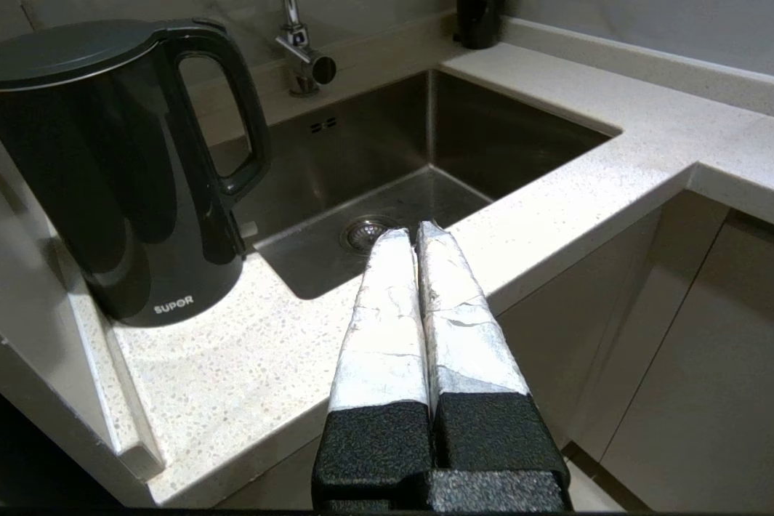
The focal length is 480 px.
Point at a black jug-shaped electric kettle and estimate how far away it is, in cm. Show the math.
Pixel: (115, 168)
Endpoints: (46, 213), (247, 67)
Size in the image = sqrt((247 - 46)**2 + (213 - 67)**2) = 248 px
True size ~ 19.3 cm
Distance from the camera = focal length * true size / size in the image = 480 * 19.3 / 248 = 37.4 cm
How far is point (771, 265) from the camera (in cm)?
57.4
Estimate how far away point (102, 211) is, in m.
0.358
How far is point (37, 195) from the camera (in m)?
0.353
